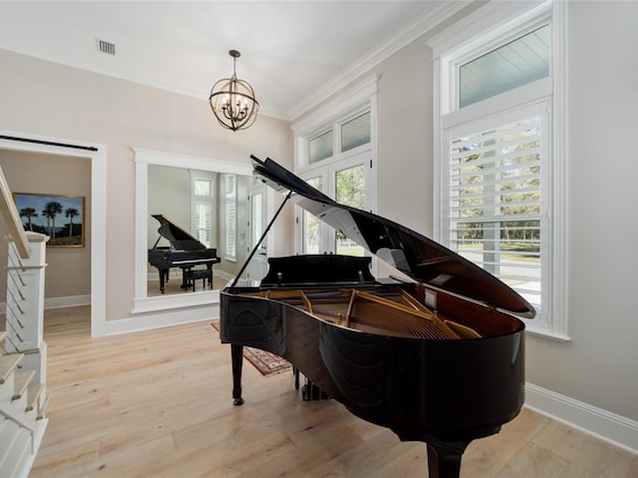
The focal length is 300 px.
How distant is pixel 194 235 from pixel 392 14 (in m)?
3.67

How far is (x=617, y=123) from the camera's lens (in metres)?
1.82

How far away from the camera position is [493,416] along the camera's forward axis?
3.61ft

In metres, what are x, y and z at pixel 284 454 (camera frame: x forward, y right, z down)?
(1.71, -0.20, 1.23)

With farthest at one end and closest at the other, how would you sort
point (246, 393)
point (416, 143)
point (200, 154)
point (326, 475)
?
point (200, 154)
point (416, 143)
point (246, 393)
point (326, 475)

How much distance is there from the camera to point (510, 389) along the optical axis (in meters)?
1.13

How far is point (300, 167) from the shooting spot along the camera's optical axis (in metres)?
4.85

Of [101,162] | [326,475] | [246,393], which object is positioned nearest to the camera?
[326,475]

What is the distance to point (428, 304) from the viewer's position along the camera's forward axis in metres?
1.96

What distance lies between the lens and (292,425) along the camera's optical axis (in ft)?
6.44

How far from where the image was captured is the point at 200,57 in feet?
11.3

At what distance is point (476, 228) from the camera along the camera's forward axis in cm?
250

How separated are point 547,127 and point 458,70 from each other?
3.53 feet

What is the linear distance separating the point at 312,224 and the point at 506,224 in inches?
109

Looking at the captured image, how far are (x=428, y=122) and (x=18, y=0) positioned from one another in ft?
12.6

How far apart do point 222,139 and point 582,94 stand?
13.0 feet

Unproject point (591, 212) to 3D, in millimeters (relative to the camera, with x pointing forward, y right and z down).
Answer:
(1923, 1735, -168)

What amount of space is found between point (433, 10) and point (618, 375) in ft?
10.2

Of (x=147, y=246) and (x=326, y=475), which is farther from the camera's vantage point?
(x=147, y=246)

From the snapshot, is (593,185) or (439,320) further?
(593,185)

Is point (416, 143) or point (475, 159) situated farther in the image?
point (416, 143)

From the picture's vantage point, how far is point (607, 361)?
1874mm

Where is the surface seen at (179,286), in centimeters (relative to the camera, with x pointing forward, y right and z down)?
(423, -197, 67)
